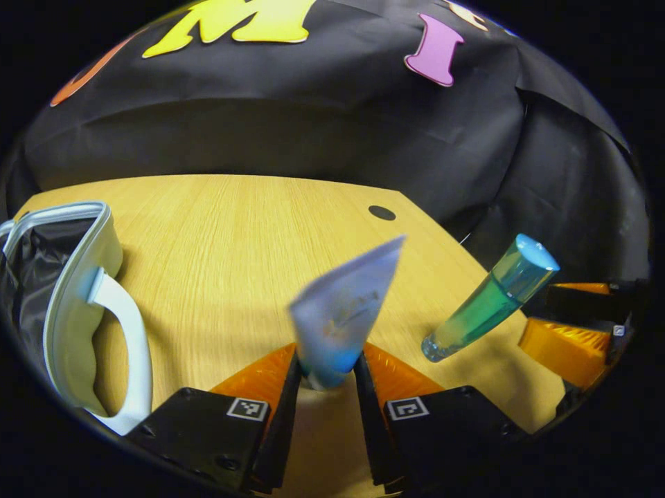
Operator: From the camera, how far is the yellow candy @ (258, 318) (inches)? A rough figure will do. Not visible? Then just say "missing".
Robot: missing
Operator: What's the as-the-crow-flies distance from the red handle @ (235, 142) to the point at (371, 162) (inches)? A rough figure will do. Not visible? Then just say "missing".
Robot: missing
